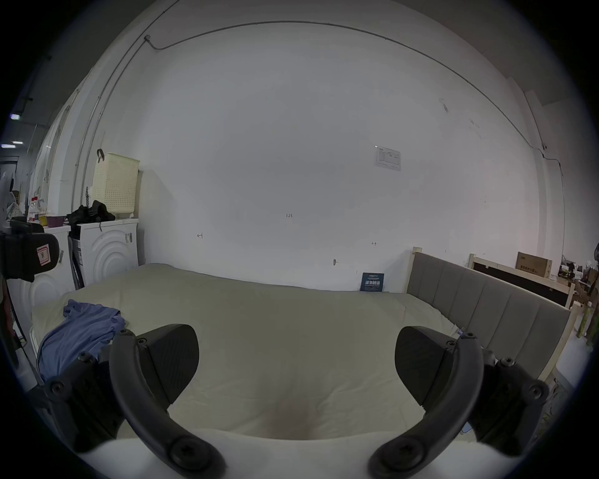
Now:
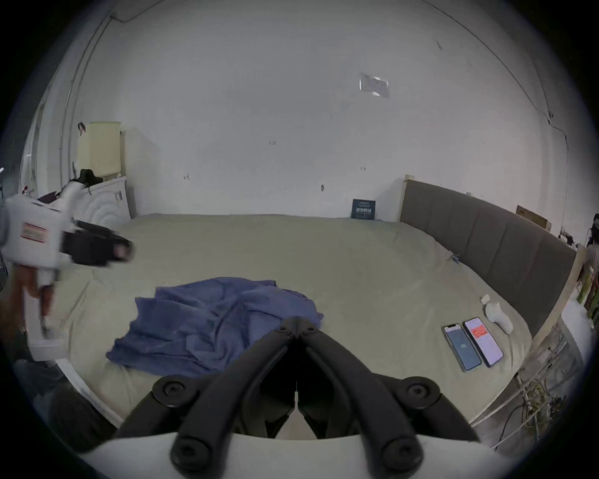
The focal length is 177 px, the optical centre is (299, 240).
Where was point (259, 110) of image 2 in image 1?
[277, 179]
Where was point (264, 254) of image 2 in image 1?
[282, 338]
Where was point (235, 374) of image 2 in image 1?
on the gripper
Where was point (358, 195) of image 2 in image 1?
[368, 269]
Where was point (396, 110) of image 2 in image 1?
[406, 183]
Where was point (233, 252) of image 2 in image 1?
[250, 332]
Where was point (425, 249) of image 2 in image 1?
[432, 325]
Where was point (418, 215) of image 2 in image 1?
[425, 287]
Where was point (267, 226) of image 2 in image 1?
[281, 301]
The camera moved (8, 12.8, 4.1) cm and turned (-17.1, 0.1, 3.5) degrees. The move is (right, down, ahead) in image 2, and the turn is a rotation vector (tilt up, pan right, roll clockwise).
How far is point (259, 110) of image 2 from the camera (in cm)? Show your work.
Match in image 1: (277, 179)
Lens distortion: too large to triangulate
Depth ≈ 93.5 cm
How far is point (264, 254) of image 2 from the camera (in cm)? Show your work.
Match in image 1: (282, 338)
Lens distortion: too large to triangulate
Depth ≈ 64.3 cm
